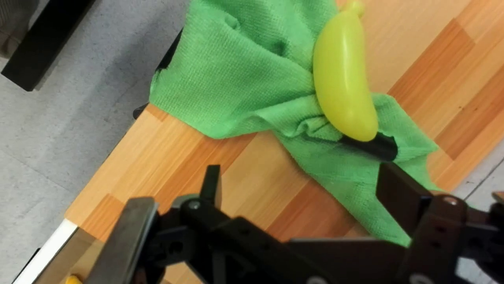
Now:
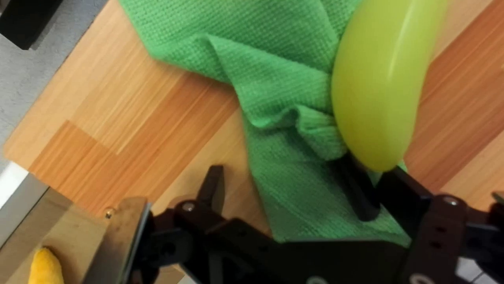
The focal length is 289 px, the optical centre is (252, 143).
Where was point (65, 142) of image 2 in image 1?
[106, 208]
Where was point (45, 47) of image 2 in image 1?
[48, 88]
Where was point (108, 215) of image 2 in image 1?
hidden
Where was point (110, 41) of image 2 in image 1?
[136, 144]
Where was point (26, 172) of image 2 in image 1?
[75, 226]
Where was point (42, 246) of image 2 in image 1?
[71, 274]
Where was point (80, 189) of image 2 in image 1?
hidden
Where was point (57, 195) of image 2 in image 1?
[84, 234]
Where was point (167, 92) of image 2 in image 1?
[173, 173]
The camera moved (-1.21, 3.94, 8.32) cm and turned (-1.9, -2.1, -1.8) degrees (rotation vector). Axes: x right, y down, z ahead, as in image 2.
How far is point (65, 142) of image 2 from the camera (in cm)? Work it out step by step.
Same point in image 1: (106, 208)
Lens distortion: small
Without the rotation = (106, 208) rotated by (1.9, 2.1, 1.8) degrees = (118, 193)
Shift in x = 118 - 65 = 53 px
Pixels from centre = 118 - 252 = -134 px
Depth = (focal length * move right - pixels from centre * move ahead) / shift = (289 * (-1.21) - (-134) * 8.32) / 53 = (-349.69 - (-1114.88)) / 53 = 765.19 / 53 = 14.4 cm
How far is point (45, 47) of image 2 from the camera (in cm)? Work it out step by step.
Same point in image 1: (48, 88)
Lens distortion: small
Without the rotation = (48, 88) rotated by (1.9, 2.1, 1.8) degrees = (64, 73)
Shift in y = 73 - 47 = 26 px
Pixels from centre = 73 - 143 = -70 px
Depth = (focal length * move down - pixels from centre * move ahead) / shift = (289 * 3.94 - (-70) * 8.32) / 26 = (1138.66 - (-582.4)) / 26 = 1721.06 / 26 = 66.2 cm
